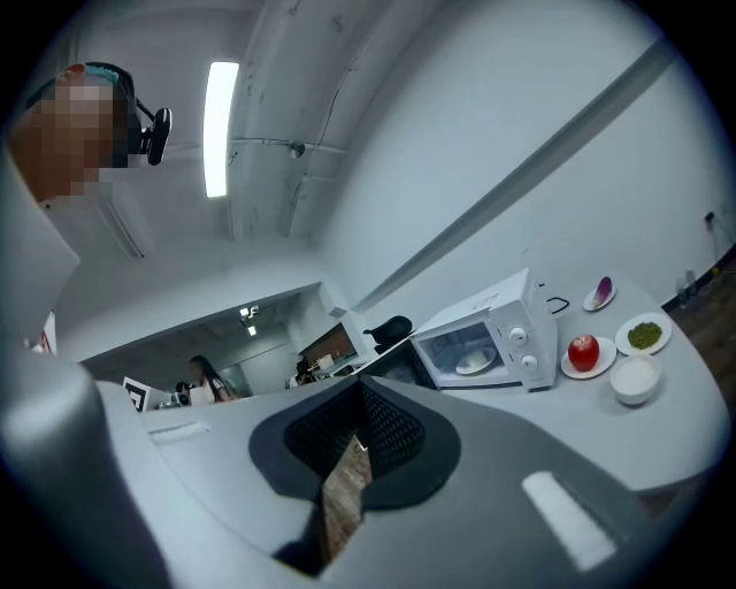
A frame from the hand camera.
<question>How far back from the lens is the plate at <474, 361>?</question>
<answer>approx. 1.7 feet</answer>
<question>How much is the distance from the spot at pixel <323, 281> to the spot at pixel <450, 217>?</question>
<answer>approx. 7.0 feet</answer>
<question>Which is nearer in depth, the spot at pixel <350, 250> or the spot at pixel <323, 281>?</question>
<answer>the spot at pixel <350, 250></answer>
